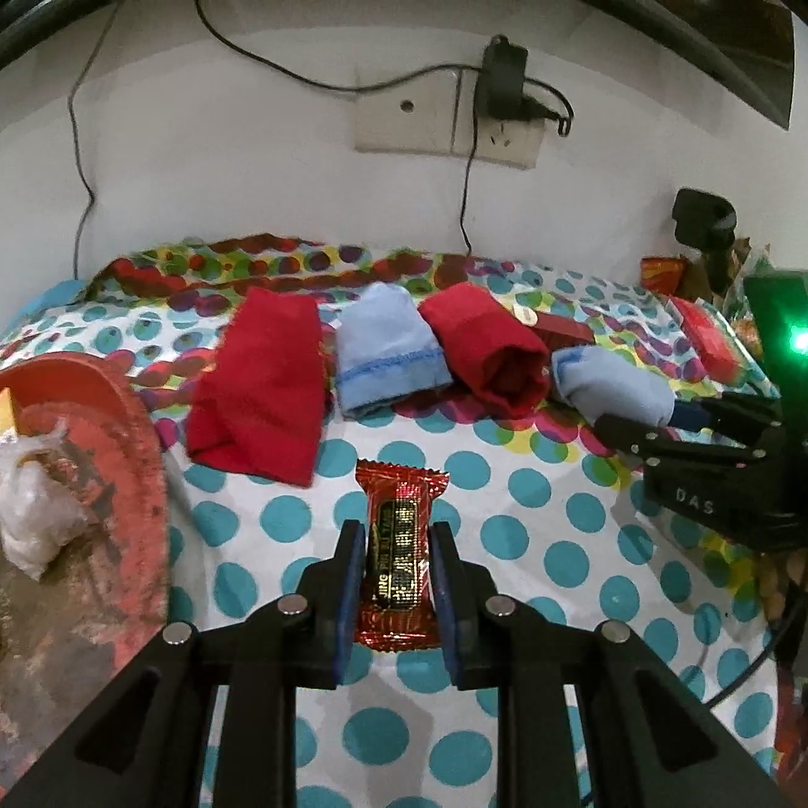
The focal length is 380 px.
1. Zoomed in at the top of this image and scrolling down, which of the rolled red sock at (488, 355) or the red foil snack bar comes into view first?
The rolled red sock
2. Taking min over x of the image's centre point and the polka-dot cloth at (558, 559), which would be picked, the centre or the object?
The centre
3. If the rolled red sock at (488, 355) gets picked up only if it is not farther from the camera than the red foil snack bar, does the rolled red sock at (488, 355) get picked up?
No
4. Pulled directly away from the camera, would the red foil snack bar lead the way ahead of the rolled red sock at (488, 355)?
No
